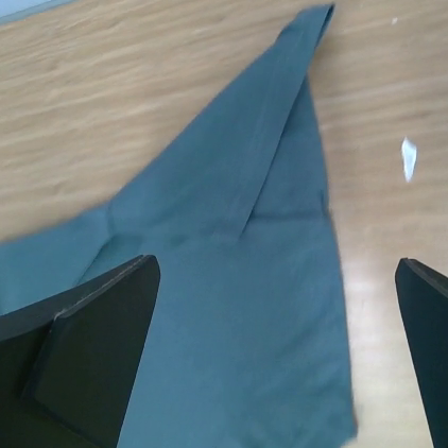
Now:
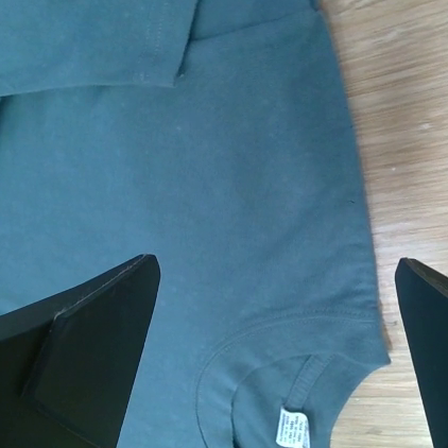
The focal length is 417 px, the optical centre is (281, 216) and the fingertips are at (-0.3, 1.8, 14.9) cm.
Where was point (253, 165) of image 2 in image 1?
[277, 295]
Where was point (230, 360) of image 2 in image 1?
[241, 434]
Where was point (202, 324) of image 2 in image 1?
[224, 403]
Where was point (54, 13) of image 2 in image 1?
[169, 190]
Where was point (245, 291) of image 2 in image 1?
[260, 380]
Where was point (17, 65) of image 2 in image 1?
[135, 216]
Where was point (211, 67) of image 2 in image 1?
[260, 235]
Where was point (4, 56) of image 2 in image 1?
[130, 210]
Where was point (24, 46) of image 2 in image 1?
[144, 206]
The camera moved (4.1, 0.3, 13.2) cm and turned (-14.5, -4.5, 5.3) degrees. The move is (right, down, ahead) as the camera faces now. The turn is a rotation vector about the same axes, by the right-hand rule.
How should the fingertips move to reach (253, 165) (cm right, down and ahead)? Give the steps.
In image 1: (277, 295)
Lens distortion: small
With the camera's turn undone = (277, 295) rotated by (14.5, 4.5, -5.3) degrees = (312, 187)
Parallax in x = 312 - 253 = 59 px
Pixels from centre = 312 - 281 = 31 px
Depth = (focal length · move right - pixels from centre · move ahead) / parallax = (417 · 4.1 - 31 · 13.2) / 59 = (1709.7 - 409.2) / 59 = 1300.5 / 59 = 22.0 cm
Right of the camera = (x - centre x) · depth / focal length = (253 - 281) · 22.0 / 417 = -1.5 cm
Down from the camera = (y - centre y) · depth / focal length = (165 - 216) · 22.0 / 417 = -2.7 cm
Offset = (right, down, depth) - fingertips = (-1.5, -2.7, 22.0) - (-0.3, 1.8, 14.9) = (-1.2, -4.5, 7.1) cm
If I closed now, would that point be between the fingertips? no
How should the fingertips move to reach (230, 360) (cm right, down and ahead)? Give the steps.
In image 1: (241, 434)
Lens distortion: small
With the camera's turn undone = (241, 434) rotated by (14.5, 4.5, -5.3) degrees = (290, 314)
Parallax in x = 290 - 230 = 60 px
Pixels from centre = 290 - 281 = 9 px
Depth = (focal length · move right - pixels from centre · move ahead) / parallax = (417 · 4.1 - 9 · 13.2) / 60 = (1709.7 - 118.8) / 60 = 1590.9 / 60 = 26.5 cm
Right of the camera = (x - centre x) · depth / focal length = (230 - 281) · 26.5 / 417 = -3.2 cm
Down from the camera = (y - centre y) · depth / focal length = (360 - 216) · 26.5 / 417 = 9.2 cm
Offset = (right, down, depth) - fingertips = (-3.2, 9.2, 26.5) - (-0.3, 1.8, 14.9) = (-2.9, 7.4, 11.6) cm
If I closed now, would that point be between the fingertips? no
